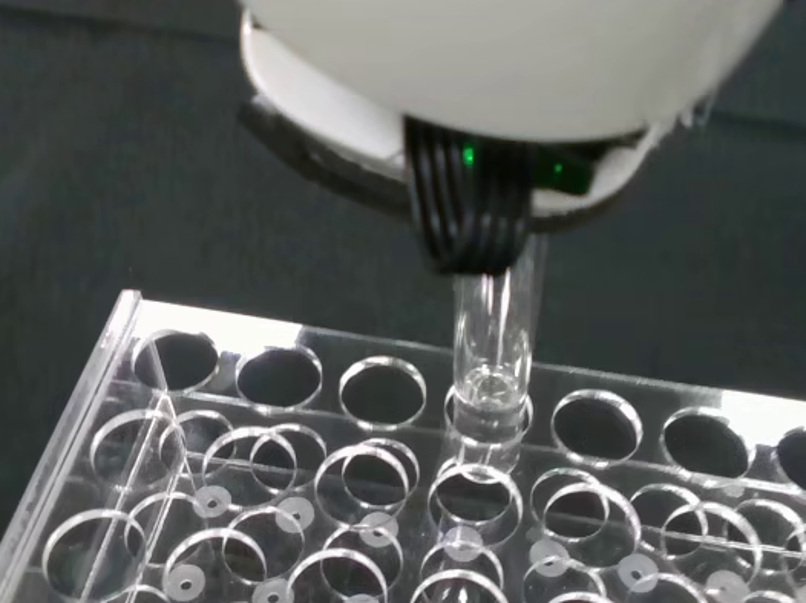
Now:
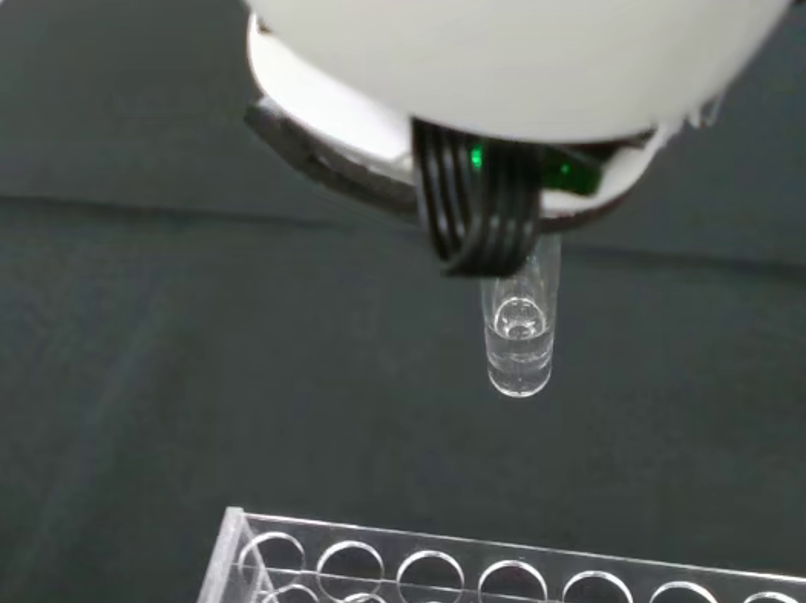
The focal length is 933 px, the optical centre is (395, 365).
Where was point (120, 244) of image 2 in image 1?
[25, 50]
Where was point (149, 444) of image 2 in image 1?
[40, 256]
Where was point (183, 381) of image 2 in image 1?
[88, 191]
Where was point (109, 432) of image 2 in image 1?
out of view
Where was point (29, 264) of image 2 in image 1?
out of view
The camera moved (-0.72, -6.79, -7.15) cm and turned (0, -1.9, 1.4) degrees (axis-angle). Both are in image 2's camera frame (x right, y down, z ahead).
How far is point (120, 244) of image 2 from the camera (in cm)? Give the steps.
Same point in image 1: (25, 50)
Lens distortion: small
Without the rotation = (25, 50) rotated by (0, 1.9, -1.4) degrees = (53, 63)
Shift in y = 63 - 244 = -181 px
Pixels from centre = 63 - 365 = -302 px
Depth = (focal length * move down - pixels from centre * move ahead) / shift = (933 * (-6.79) - (-302) * (-7.15)) / (-181) = (-6335.07 - 2159.3) / (-181) = -8494.37 / (-181) = 46.9 cm
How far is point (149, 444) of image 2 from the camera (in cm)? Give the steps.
Same point in image 1: (40, 256)
Lens distortion: small
Without the rotation = (40, 256) rotated by (0, 1.9, -1.4) degrees = (72, 266)
Shift in y = 266 - 444 = -178 px
Pixels from centre = 266 - 365 = -99 px
Depth = (focal length * move down - pixels from centre * move ahead) / shift = (933 * (-6.79) - (-99) * (-7.15)) / (-178) = (-6335.07 - 707.85) / (-178) = -7042.92 / (-178) = 39.6 cm
